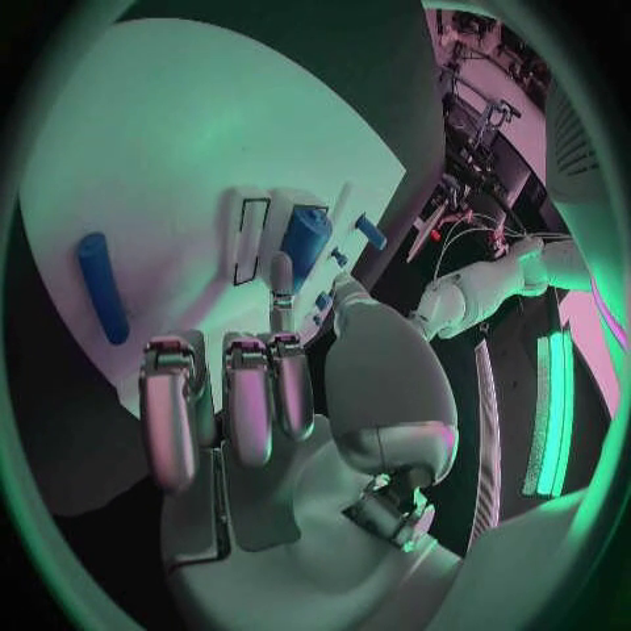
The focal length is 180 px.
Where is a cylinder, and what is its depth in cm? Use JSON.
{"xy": [309, 229], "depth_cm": 11.5}
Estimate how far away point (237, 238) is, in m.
0.10
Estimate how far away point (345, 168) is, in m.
0.14
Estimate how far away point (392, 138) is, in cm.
16.2
